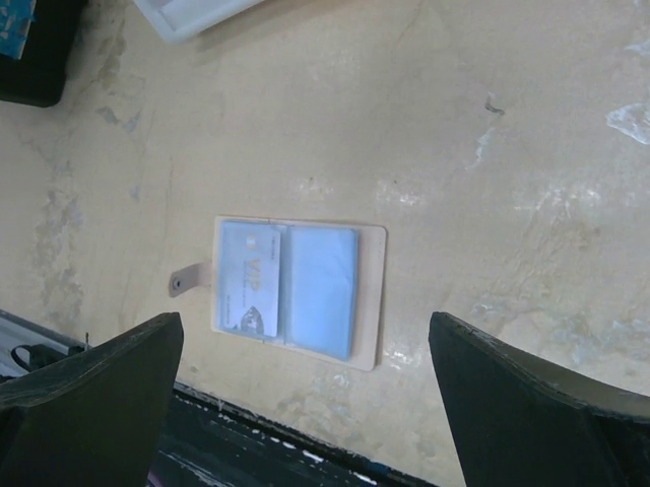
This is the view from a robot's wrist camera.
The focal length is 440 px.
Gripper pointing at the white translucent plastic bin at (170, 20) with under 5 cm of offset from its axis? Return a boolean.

false

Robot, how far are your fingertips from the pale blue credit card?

around 23.1 cm

